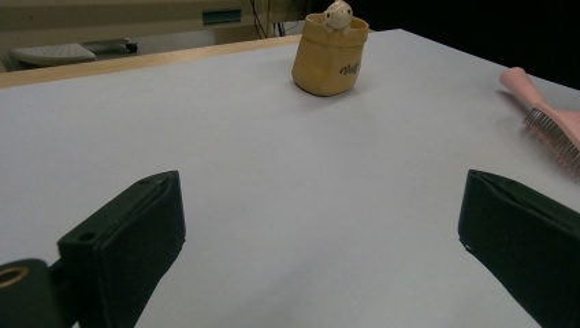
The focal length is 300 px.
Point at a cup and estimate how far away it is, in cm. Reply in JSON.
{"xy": [328, 58], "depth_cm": 32.7}
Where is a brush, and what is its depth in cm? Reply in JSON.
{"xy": [546, 123], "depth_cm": 31.9}
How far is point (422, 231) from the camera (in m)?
0.21
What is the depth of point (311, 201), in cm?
22.1
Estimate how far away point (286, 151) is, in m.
0.27
